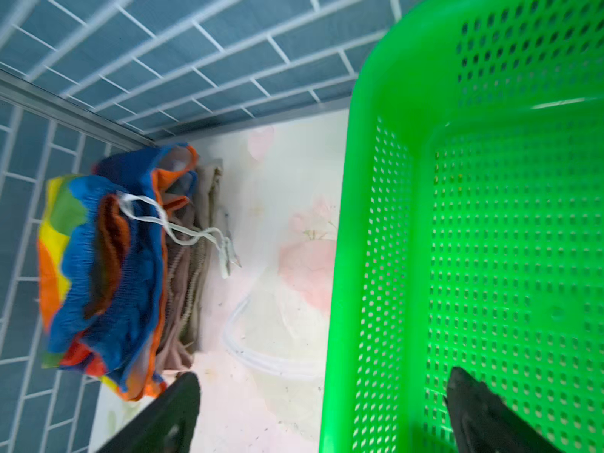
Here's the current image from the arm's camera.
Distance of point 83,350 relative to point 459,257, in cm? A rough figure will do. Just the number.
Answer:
39
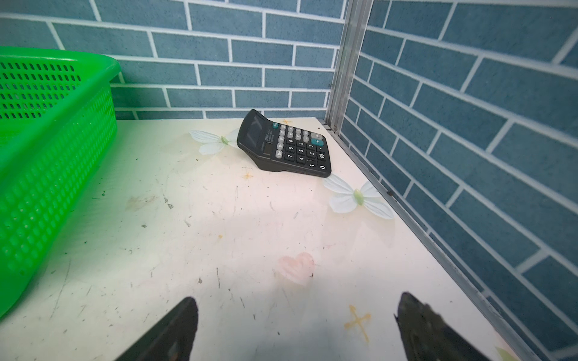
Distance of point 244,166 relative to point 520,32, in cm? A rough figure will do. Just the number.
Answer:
34
